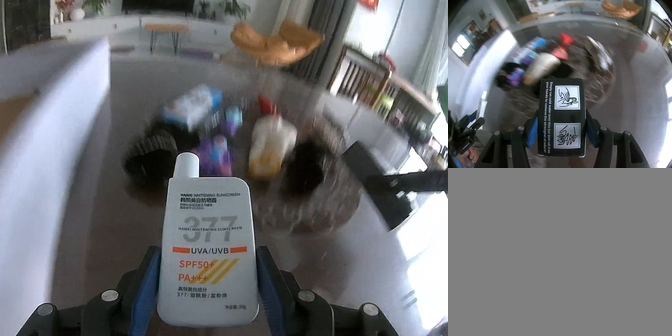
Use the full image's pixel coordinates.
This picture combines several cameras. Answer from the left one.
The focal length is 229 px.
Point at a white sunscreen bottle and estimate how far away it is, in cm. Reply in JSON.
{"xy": [208, 233], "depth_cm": 11.2}
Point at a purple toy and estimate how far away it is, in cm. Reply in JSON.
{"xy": [215, 156], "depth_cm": 26.0}
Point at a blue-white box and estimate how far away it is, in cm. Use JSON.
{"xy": [193, 108], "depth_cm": 32.2}
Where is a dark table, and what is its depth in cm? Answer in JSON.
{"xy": [378, 270], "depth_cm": 21.9}
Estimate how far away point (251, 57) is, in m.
1.794
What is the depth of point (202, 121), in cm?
32.0
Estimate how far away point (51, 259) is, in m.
0.165
